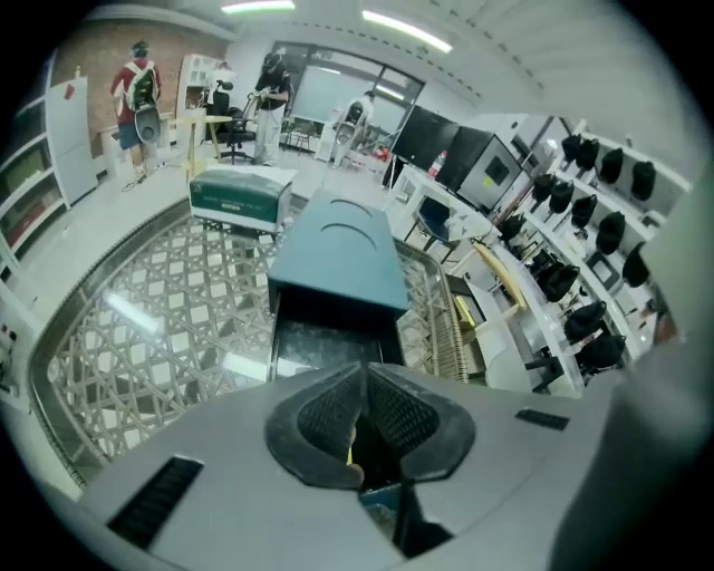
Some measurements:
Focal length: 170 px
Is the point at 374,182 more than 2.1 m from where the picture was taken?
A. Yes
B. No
A
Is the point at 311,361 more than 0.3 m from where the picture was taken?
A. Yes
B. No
B
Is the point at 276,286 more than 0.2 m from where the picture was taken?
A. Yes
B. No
B
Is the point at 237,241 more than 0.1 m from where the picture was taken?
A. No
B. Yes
B
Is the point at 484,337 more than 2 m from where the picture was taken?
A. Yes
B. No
B
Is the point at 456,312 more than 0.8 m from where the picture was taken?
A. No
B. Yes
A
